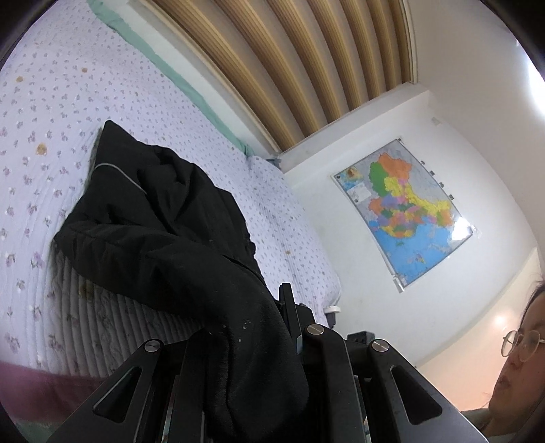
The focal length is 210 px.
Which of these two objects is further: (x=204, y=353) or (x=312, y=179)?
(x=312, y=179)

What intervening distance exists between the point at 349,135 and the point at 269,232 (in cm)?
94.4

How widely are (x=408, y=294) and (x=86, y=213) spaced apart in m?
1.395

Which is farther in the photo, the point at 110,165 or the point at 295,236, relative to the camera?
the point at 295,236

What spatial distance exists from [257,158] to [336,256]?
2.548 ft

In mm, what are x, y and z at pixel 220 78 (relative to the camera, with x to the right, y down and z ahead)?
(-227, -773, 819)

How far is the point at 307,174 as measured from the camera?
146.7 centimetres

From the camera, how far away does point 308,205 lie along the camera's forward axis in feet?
4.828

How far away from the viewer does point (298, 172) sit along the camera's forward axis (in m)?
1.436

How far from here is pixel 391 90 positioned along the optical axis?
3.847ft

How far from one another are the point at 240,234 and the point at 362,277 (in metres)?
0.996

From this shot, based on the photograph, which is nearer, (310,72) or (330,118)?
(310,72)

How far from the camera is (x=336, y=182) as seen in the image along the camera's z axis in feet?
4.664

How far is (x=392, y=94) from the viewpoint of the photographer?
3.833 ft

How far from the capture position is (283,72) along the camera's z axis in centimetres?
89.4

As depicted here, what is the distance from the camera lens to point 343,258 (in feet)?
4.161

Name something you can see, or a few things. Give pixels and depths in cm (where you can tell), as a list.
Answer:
- large black jacket (159,224)
- wall map (405,211): 113.9 cm
- white floral quilt (51,112)

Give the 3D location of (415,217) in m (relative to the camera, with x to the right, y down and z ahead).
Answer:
(0.934, -0.111, 1.098)
